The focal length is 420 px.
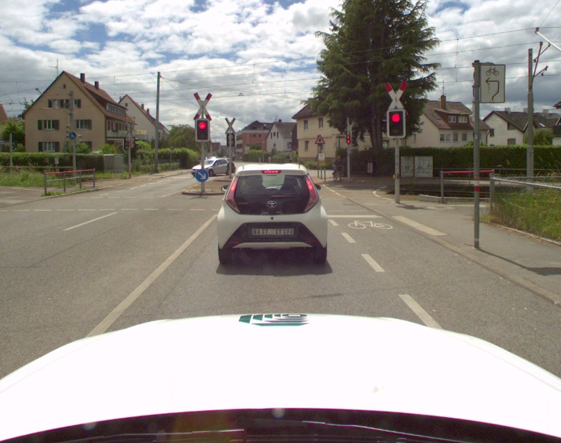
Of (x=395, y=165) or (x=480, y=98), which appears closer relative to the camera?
(x=480, y=98)

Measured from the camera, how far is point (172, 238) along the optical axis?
8091 millimetres

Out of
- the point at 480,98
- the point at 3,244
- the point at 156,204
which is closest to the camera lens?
the point at 480,98

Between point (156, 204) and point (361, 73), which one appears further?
point (361, 73)

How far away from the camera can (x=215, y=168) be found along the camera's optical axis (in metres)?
34.4

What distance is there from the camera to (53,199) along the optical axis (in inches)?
647

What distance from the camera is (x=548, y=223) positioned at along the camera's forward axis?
784 centimetres

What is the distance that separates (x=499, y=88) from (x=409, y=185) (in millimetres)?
17683

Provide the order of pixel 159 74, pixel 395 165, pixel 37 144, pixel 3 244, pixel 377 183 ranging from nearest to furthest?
pixel 3 244 → pixel 377 183 → pixel 395 165 → pixel 159 74 → pixel 37 144

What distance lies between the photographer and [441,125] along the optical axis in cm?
5745

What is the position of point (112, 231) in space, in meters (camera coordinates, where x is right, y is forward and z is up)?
(-3.64, 9.02, -0.18)

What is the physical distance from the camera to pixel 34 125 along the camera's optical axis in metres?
52.3

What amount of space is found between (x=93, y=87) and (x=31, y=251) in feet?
208

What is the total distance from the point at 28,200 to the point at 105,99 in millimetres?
46474

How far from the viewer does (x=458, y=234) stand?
27.6ft

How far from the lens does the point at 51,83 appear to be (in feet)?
168

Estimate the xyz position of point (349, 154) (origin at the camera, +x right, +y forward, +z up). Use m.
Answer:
(4.26, 25.69, 4.16)

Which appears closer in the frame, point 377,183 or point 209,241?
point 209,241

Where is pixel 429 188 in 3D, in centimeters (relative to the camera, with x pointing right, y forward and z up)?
(838, 2371, 194)

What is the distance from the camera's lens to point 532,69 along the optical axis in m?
20.8

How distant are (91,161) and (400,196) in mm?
26275

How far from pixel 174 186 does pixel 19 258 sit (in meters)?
17.4

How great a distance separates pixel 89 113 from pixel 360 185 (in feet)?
142
